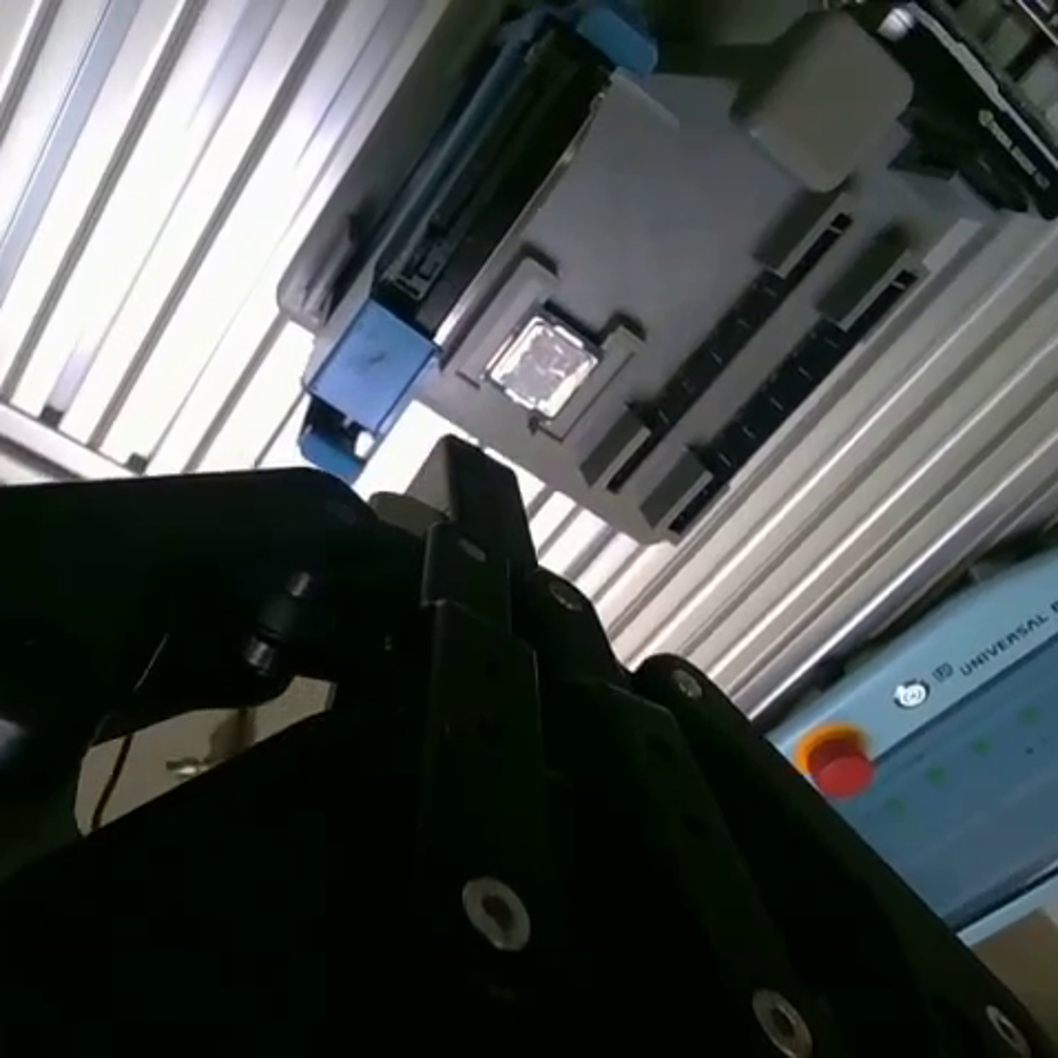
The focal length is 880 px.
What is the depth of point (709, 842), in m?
0.080
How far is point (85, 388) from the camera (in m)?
0.361
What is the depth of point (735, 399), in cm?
36.7
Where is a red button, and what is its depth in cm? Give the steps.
Location: (842, 771)
Endpoints: (825, 737), (854, 794)
Span in the image = sqrt((854 - 825)**2 + (794 - 737)**2) = 64 px
Actual span ~ 3.0 cm
Depth = focal length * actual span / span in the image = 880 * 3.0 / 64 = 41.2 cm
